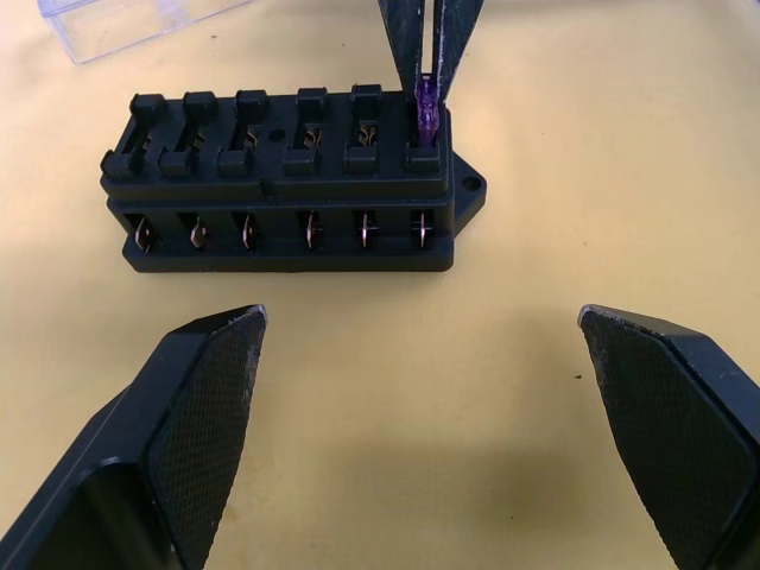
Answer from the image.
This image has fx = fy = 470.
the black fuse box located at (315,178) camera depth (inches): 4.5
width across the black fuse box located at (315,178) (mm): 49
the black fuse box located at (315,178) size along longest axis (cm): 10.3
